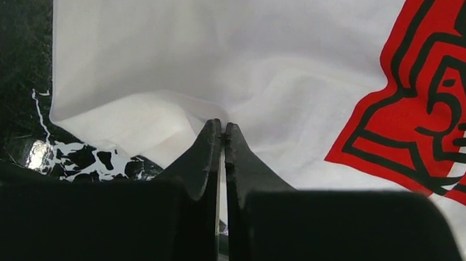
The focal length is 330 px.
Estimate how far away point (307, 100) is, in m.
0.230
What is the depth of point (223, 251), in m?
0.288
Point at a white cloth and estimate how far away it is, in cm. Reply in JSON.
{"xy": [239, 5], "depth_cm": 19.9}
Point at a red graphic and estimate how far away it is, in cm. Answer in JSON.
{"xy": [419, 133], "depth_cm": 24.9}
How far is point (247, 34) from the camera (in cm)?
20.7
